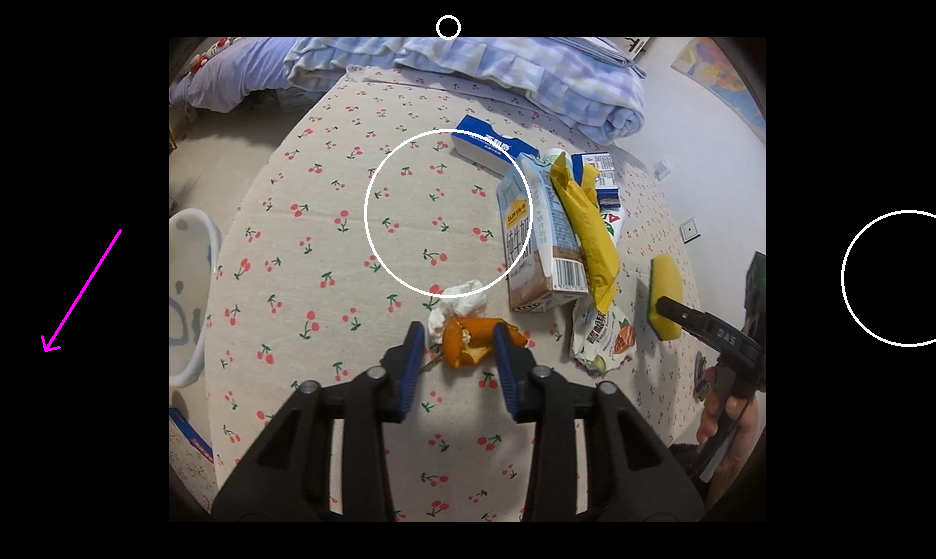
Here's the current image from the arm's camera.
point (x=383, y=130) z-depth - 0.198 m
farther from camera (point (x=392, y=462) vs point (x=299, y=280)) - point (x=299, y=280)
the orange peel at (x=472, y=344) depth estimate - 0.121 m
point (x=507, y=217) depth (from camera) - 0.185 m
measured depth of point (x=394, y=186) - 0.175 m
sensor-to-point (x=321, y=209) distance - 0.149 m
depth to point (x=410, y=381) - 0.079 m
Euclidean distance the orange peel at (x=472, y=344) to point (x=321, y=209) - 0.146 m
